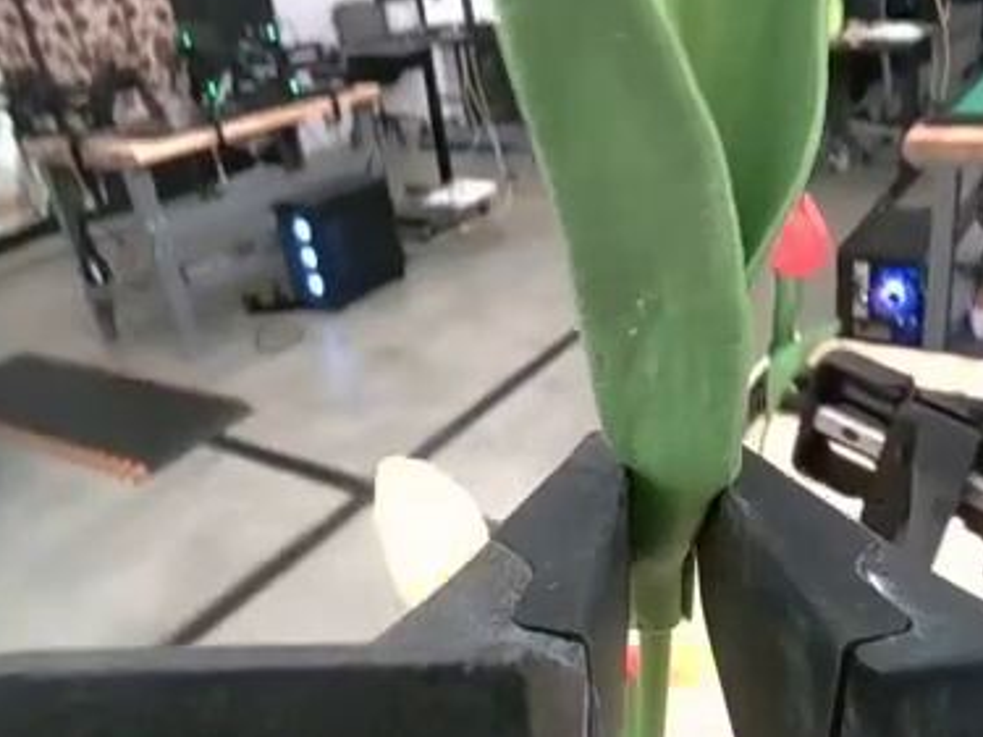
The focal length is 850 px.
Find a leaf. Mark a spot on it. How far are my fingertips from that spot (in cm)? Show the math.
Where the fingertips would meet: at (661, 476), depth ≈ 11.0 cm
Leaf: at (601, 72), depth ≈ 7.6 cm
Forward = object depth − fingertip depth = 7.6 − 11.0 = -3.4 cm
Right of the fingertips ≈ -0.8 cm
Down from the fingertips ≈ -4.2 cm
Straight-line distance = √(forward² + right² + down²) = √((-3.4)² + (-0.8)² + (-4.2)²) = 5.5 cm
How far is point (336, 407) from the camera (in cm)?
286.2
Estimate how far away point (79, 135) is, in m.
3.19
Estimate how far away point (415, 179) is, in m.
5.04
